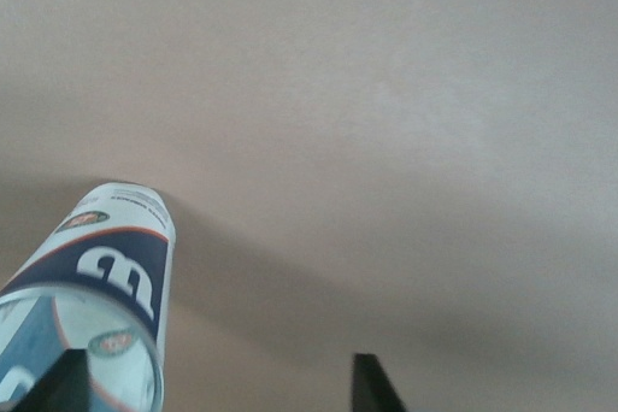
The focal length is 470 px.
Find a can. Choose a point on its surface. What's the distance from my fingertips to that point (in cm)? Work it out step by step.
Where the fingertips would meet: at (221, 381), depth: about 16.4 cm
Can: at (90, 290), depth: about 16.5 cm
Forward = object depth - fingertip depth = 16.5 - 16.4 = 0.1 cm
Right of the fingertips: about -4.6 cm
Down from the fingertips: about -3.2 cm
Distance = sqrt(forward^2 + right^2 + down^2) = sqrt(0.1^2 + (-4.6)^2 + (-3.2)^2) = 5.6 cm
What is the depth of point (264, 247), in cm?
37.9
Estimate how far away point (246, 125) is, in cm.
35.4
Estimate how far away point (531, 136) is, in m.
0.384
